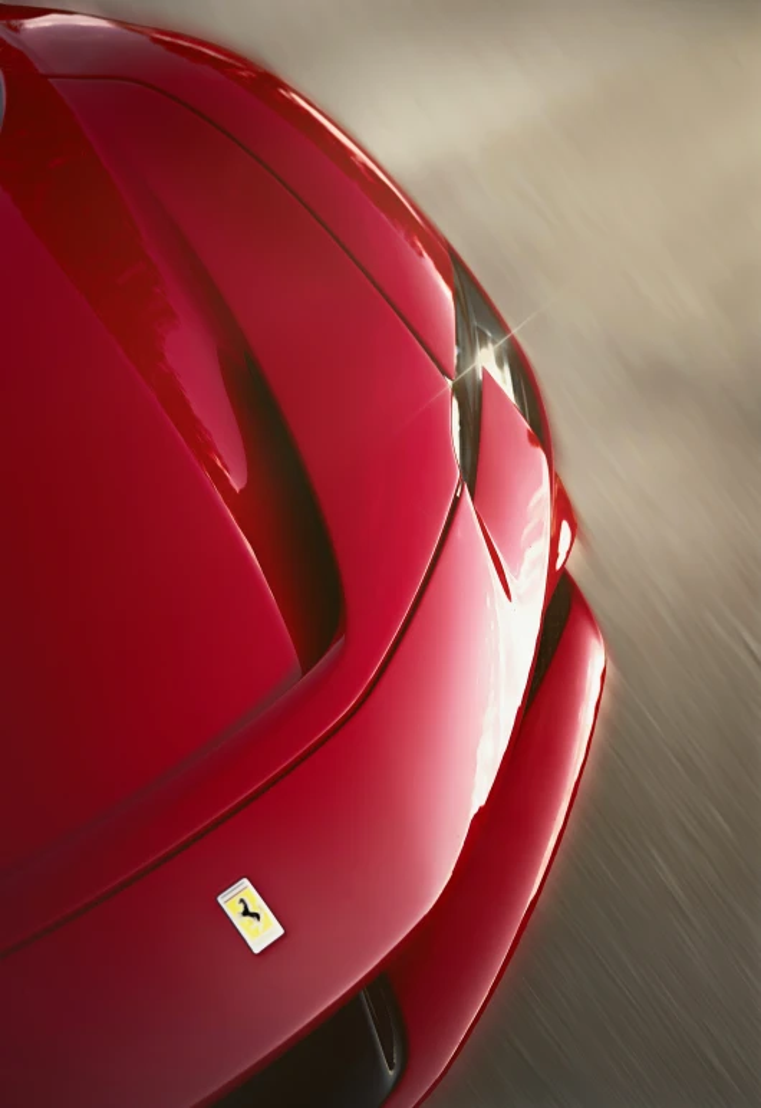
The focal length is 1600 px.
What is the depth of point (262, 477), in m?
1.987
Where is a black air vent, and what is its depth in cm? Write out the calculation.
Position in the image: (552, 633)
Edge pixels: (527, 706), (567, 575)
Span in pixels = √((567 - 527)² + (706 - 575)²) = 137 px
True span ≈ 19.5 cm
Distance from the camera = focal length · true span / span in pixels = 1600 · 19.5 / 137 = 227.7 cm
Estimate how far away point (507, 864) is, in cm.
212.3
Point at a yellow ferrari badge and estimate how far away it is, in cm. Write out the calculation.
Position in the image: (250, 916)
Edge pixels: (230, 887), (270, 943)
Span in pixels = √((270 - 230)² + (943 - 887)²) = 69 px
True span ≈ 8.0 cm
Distance from the camera = focal length · true span / span in pixels = 1600 · 8.0 / 69 = 185.5 cm
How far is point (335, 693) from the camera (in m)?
1.924
